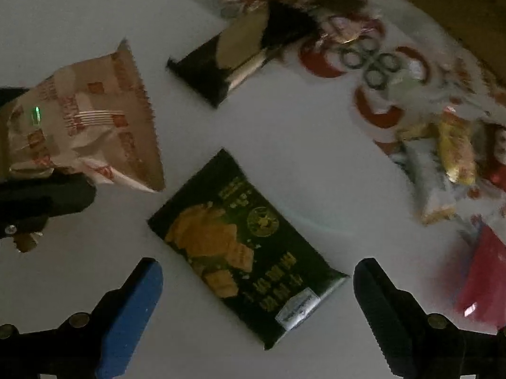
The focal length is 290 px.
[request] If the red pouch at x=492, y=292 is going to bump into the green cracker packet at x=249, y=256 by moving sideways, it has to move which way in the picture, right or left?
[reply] left
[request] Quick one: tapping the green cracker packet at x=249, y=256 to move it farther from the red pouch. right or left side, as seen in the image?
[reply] right
